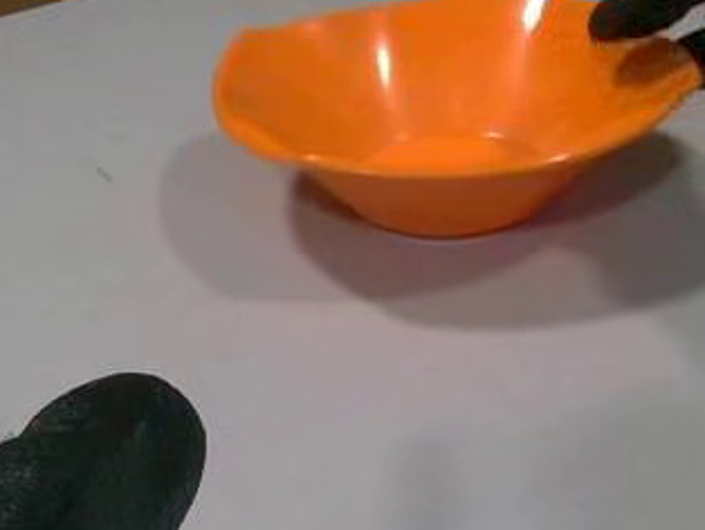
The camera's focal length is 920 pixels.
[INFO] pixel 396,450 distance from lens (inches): 10.4
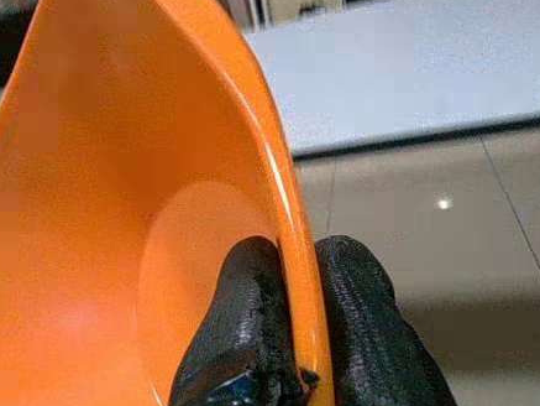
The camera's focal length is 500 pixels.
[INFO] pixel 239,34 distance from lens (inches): 3.3
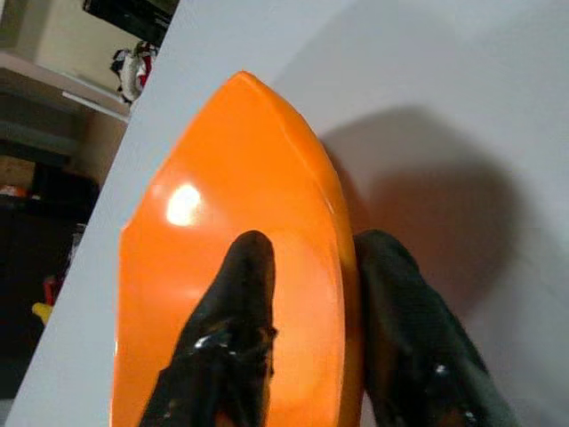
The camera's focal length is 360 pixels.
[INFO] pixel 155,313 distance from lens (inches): 8.5
